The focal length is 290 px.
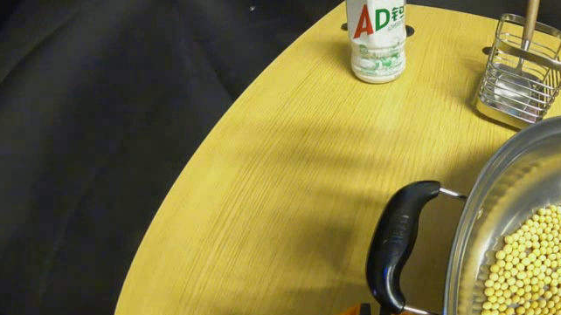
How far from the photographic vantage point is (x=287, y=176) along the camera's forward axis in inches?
9.42

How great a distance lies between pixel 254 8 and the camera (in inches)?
23.76

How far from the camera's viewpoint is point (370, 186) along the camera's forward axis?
21.2 centimetres

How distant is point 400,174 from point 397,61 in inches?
5.64

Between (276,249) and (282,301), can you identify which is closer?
(282,301)

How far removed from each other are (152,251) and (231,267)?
8.9cm

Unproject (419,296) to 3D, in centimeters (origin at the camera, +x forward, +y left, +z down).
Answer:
(14.7, -8.6, 10.6)

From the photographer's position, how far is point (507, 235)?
145 mm

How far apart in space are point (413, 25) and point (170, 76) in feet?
1.726

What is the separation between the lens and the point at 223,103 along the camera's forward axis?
0.720 meters

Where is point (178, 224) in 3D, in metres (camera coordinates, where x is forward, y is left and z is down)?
(0.240, 0.097, 0.065)

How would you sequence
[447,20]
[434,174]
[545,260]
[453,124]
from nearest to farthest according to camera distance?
[545,260] → [434,174] → [453,124] → [447,20]

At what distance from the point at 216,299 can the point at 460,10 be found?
0.672 m

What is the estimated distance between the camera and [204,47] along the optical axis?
627mm

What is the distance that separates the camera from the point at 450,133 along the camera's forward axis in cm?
22.2

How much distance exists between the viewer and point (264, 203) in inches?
9.02

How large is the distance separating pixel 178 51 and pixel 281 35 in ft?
0.860

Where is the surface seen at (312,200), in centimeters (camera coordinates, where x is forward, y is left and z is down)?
(21.8, -2.5, 3.8)

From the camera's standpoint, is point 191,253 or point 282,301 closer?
point 282,301

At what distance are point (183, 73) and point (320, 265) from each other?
60.7 centimetres

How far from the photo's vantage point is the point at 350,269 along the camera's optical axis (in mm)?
175

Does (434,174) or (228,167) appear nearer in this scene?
(434,174)

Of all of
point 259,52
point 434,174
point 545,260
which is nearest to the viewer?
point 545,260
